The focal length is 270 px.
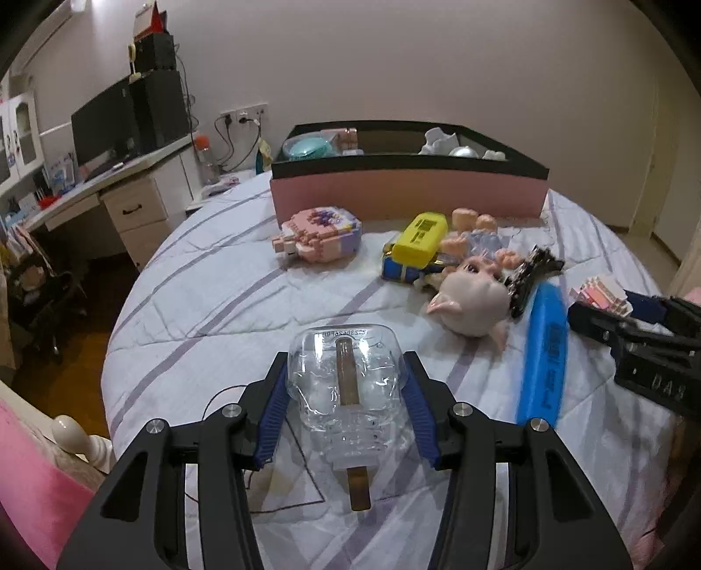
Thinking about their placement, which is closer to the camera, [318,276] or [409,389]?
[409,389]

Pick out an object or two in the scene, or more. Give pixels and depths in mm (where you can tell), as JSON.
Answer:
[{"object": "yellow box", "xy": [420, 239], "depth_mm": 144}, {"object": "dark blue box", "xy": [398, 270]}]

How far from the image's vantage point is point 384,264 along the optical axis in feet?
0.540

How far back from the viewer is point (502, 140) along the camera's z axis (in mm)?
1207

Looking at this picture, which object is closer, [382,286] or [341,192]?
[382,286]

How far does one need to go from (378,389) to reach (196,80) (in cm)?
150.7

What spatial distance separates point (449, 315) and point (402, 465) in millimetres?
72

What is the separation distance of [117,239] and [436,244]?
85.04 inches

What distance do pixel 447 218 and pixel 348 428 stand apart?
0.660 feet

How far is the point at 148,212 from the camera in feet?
2.646

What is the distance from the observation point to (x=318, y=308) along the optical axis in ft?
0.497

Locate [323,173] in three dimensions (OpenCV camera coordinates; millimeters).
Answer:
(-16, -91, 199)

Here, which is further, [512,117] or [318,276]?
[512,117]

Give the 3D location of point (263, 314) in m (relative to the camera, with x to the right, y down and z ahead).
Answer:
(-0.046, 0.015, 0.149)

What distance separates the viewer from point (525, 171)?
0.201 m

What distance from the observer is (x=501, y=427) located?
6.8cm

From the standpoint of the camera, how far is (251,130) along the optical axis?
43.73 inches

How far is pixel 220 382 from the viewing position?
115 millimetres
